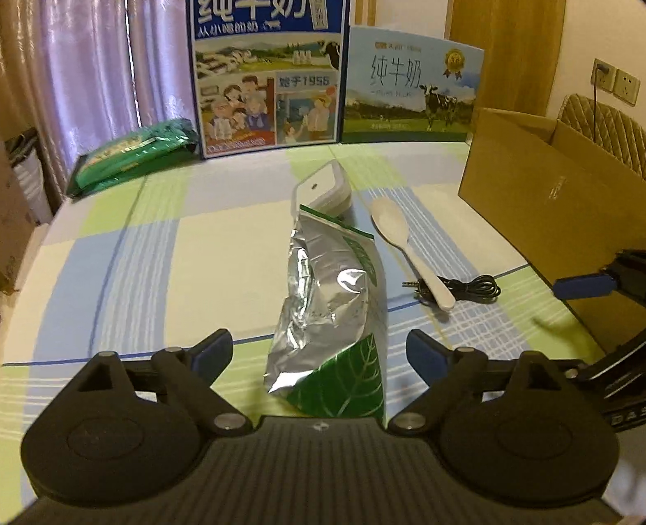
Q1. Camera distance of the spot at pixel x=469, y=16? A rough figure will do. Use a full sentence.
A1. The spot at pixel x=469, y=16 lies at roughly 0.47 meters from the camera.

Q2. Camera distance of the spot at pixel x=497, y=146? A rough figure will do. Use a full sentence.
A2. The spot at pixel x=497, y=146 lies at roughly 0.29 meters from the camera.

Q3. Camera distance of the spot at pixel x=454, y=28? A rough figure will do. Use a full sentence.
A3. The spot at pixel x=454, y=28 lies at roughly 0.49 meters from the camera.

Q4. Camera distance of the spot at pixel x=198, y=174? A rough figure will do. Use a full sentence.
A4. The spot at pixel x=198, y=174 lies at roughly 0.40 meters from the camera.

